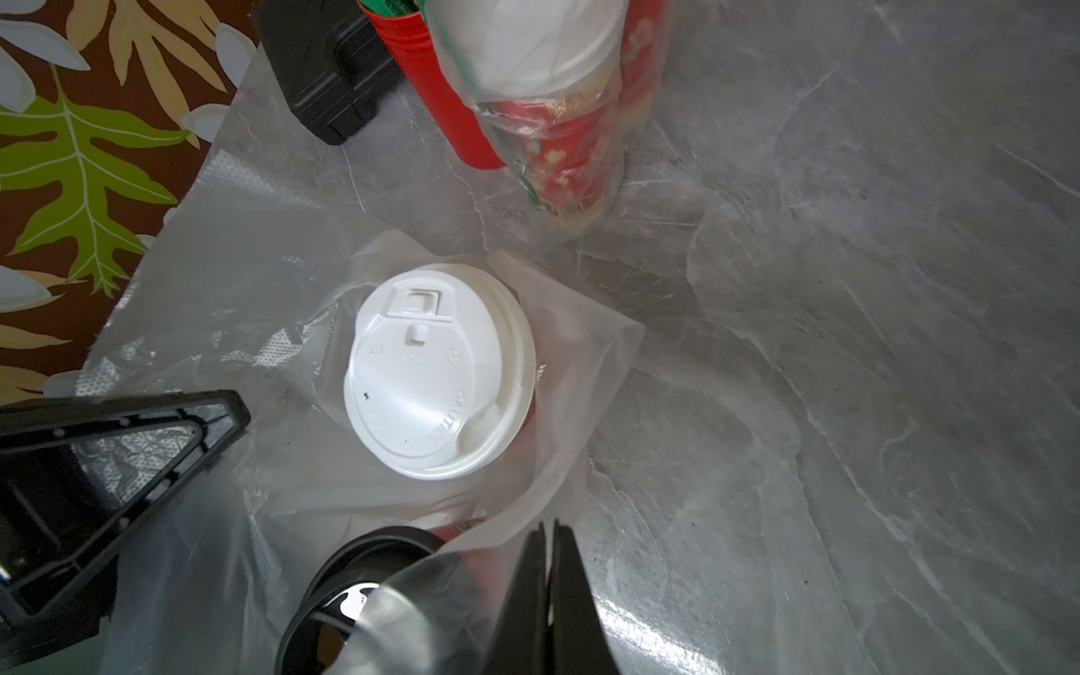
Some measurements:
Q: Do you know how wide the white lid at (x=440, y=378) is? Reply in plain English.
A: roughly 0.081 metres
